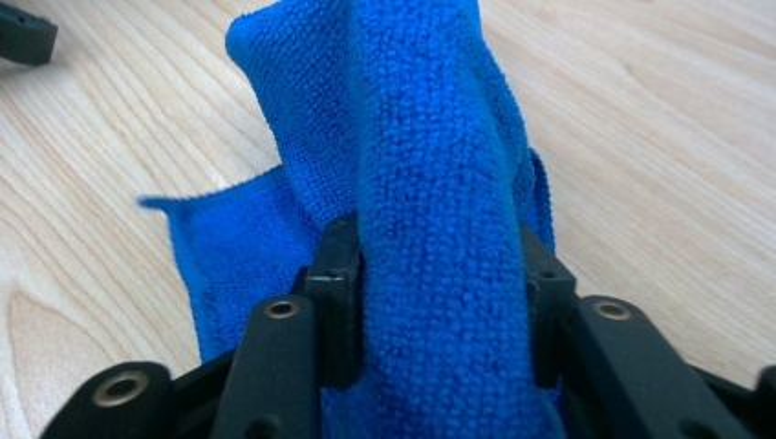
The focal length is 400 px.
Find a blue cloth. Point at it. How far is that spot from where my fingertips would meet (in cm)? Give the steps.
Where the fingertips would meet: at (418, 242), depth ~ 11.2 cm
Blue cloth: at (392, 114), depth ~ 7.6 cm
Ahead = object depth - fingertip depth = 7.6 - 11.2 = -3.6 cm
Right of the fingertips ~ -0.8 cm
Down from the fingertips ~ -2.7 cm
Distance = sqrt(ahead**2 + right**2 + down**2) = sqrt((-3.6)**2 + (-0.8)**2 + (-2.7)**2) = 4.6 cm
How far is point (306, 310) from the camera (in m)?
0.068
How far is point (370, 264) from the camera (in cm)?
7.8
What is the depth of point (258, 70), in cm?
10.5
